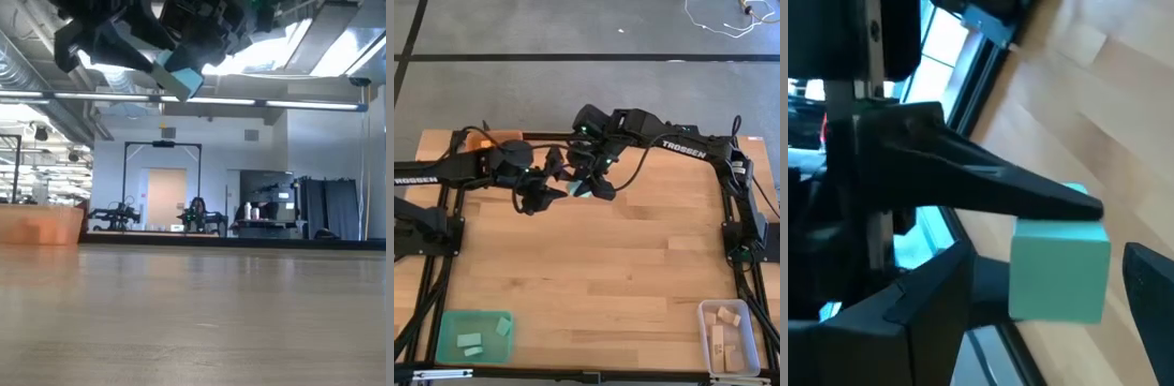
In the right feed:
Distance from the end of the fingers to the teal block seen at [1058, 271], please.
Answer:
I'd put it at 7 mm.
